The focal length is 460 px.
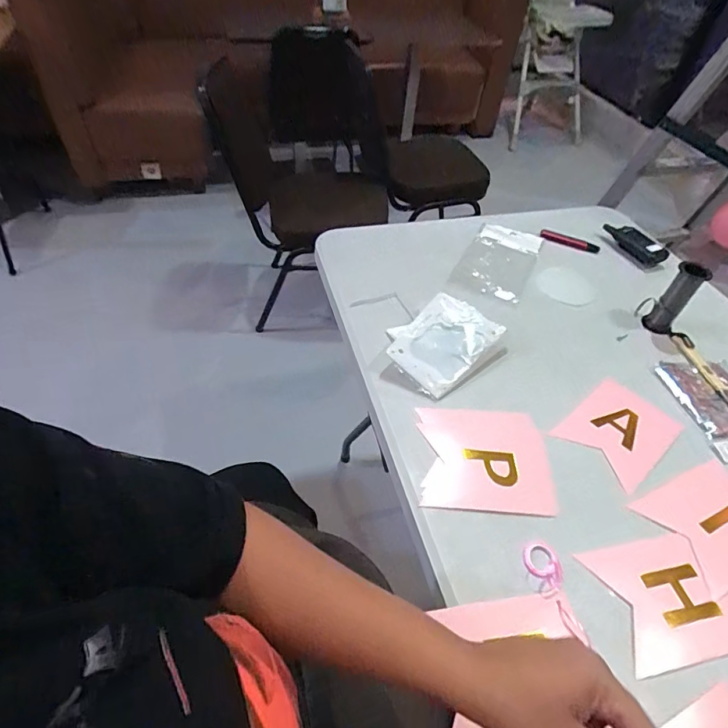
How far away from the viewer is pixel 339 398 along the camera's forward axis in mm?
1627

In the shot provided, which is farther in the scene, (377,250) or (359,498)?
(359,498)

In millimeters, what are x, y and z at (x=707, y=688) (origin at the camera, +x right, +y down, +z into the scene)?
(333, 314, 442)

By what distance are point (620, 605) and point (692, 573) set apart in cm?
10.4

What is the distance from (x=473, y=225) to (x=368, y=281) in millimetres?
257

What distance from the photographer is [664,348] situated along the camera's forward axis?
76.5 cm

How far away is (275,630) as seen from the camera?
292 mm

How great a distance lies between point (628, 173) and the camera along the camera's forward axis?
1238 millimetres

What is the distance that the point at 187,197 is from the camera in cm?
230.6

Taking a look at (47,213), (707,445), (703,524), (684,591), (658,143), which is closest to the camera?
(684,591)

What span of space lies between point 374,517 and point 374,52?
226.1cm

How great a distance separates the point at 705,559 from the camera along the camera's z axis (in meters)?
0.527

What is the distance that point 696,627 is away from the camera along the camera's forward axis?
480mm

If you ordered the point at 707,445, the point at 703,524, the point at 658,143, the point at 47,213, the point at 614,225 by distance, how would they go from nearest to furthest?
the point at 703,524 < the point at 707,445 < the point at 614,225 < the point at 658,143 < the point at 47,213

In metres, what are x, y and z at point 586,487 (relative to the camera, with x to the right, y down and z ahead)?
(0.283, 0.157, 0.580)

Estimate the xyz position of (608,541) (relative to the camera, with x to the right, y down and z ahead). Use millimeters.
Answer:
(285, 206, 532)

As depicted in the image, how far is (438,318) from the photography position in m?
0.715

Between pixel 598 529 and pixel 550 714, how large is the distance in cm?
32.5

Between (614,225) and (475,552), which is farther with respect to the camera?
(614,225)

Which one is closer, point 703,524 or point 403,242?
point 703,524

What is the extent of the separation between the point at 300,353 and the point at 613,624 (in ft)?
4.472

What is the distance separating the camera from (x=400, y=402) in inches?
24.98

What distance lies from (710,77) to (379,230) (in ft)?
2.676
